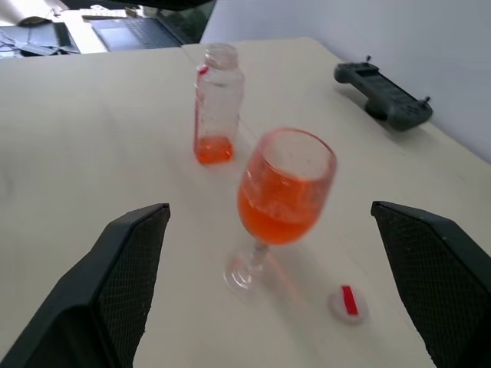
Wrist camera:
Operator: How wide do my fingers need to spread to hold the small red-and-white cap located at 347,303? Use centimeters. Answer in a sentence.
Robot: A gripper closing on the small red-and-white cap located at 347,303 needs an opening of about 3.8 cm.
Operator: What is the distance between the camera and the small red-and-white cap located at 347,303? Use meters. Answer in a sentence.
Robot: From the lens, the small red-and-white cap located at 347,303 is about 0.304 m away.
